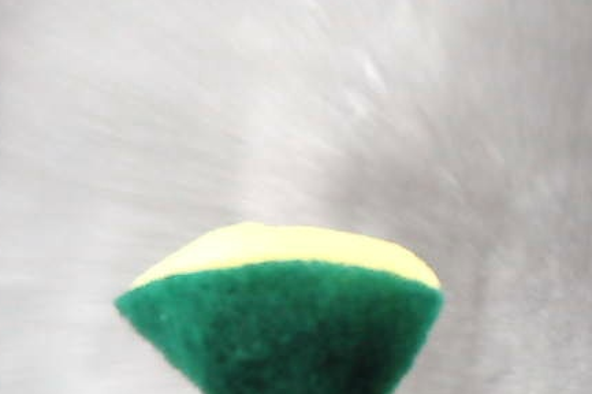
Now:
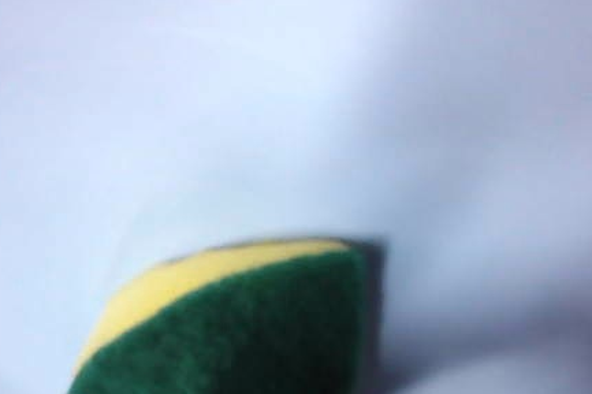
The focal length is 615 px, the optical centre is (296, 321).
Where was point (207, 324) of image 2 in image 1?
moved
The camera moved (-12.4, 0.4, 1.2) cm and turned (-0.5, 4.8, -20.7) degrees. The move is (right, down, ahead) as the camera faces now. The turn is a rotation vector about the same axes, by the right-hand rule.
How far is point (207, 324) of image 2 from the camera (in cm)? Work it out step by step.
Same point in image 1: it moved, so can't triangulate
Depth by eye ≈ 11.1 cm
